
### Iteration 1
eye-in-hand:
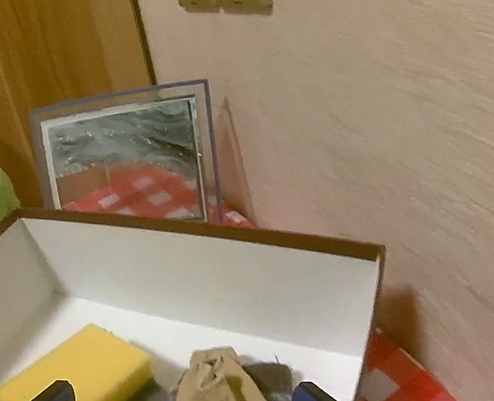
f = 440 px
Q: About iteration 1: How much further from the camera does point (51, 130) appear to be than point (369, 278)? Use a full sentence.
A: The additional distance from the camera to point (51, 130), beyond point (369, 278), is 188mm.

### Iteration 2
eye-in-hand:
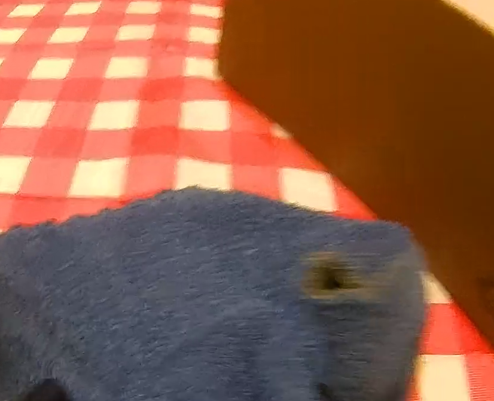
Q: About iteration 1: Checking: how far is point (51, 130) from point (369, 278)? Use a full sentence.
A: A straight line from point (51, 130) to point (369, 278) would be 382mm long.
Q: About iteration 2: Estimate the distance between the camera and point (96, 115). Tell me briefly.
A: The depth of point (96, 115) is 251mm.

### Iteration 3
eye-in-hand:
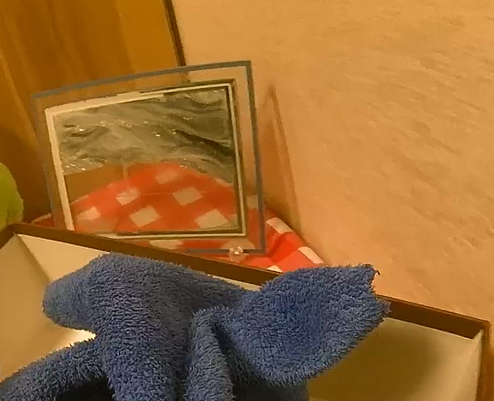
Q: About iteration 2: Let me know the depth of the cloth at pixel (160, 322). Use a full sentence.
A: The cloth at pixel (160, 322) has a depth from the camera of 155mm.
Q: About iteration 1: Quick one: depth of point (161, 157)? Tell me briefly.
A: The picture puts point (161, 157) at a depth of 477mm.
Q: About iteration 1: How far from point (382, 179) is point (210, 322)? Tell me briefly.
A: Point (210, 322) and point (382, 179) sit about 190mm from each other.
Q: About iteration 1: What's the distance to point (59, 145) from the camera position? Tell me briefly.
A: Point (59, 145) sits 483mm from the camera.
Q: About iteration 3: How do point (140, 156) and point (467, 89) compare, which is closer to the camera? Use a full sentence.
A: In the comparison between point (140, 156) and point (467, 89), the closer to the camera is point (467, 89).
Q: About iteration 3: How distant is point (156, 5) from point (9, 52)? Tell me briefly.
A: Taking depth into account, point (9, 52) and point (156, 5) are 178mm apart.
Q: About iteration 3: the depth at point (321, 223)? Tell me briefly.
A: The picture puts point (321, 223) at a depth of 406mm.
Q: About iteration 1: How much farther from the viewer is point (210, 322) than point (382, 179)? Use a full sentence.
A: Behind point (382, 179), at a greater camera distance, sits point (210, 322), by 59mm.
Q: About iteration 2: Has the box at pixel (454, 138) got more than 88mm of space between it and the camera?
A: Yep.
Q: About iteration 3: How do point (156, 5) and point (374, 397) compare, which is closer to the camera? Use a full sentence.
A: Of point (156, 5) and point (374, 397), nearest the camera position is point (374, 397).
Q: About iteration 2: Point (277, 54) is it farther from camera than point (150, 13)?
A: Nope.
